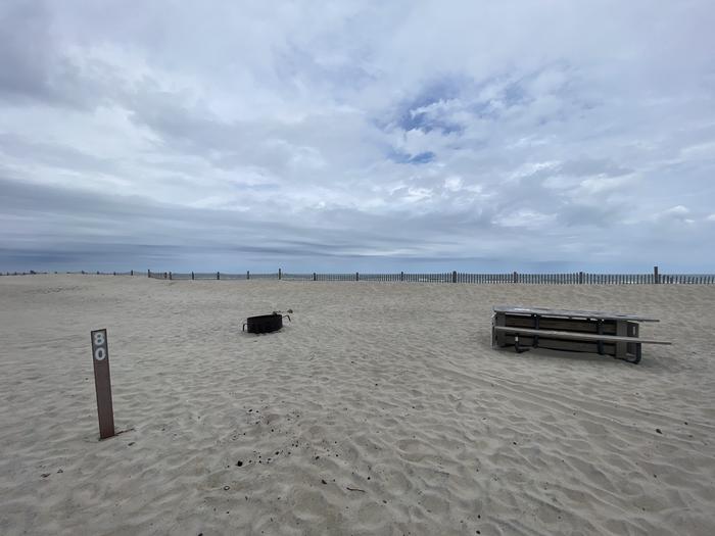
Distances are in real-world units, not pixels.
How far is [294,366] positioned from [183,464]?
10.5 feet

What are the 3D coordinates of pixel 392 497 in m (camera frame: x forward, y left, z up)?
(2.80, -0.30, -1.93)

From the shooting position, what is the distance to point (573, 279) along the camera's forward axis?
21375 mm

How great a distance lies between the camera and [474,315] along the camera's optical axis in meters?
12.9

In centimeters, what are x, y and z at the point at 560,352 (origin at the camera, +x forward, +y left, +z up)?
(748, -455, -190)

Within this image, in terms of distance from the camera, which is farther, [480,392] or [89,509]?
[480,392]

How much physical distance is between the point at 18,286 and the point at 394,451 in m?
35.7

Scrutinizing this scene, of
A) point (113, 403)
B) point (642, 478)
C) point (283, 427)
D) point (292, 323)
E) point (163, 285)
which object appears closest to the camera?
point (642, 478)

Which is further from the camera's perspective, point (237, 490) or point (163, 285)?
point (163, 285)

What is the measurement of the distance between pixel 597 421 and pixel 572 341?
3736mm

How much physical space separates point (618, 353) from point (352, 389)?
5.70 meters

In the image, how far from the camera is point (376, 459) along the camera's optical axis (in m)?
3.30

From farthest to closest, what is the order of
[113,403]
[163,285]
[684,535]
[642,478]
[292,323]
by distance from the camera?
1. [163,285]
2. [292,323]
3. [113,403]
4. [642,478]
5. [684,535]

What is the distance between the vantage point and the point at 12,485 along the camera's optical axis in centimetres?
296

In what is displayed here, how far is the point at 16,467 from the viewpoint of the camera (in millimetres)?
3221

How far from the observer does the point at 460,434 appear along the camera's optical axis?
377 cm

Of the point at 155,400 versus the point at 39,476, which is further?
the point at 155,400

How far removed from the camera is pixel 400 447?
352 cm

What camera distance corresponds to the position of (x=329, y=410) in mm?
4348

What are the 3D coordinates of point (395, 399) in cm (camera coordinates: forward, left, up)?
(473, -54, -187)

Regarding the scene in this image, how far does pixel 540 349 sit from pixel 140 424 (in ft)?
25.5

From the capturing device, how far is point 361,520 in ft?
8.43

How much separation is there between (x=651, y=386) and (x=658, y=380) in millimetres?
478
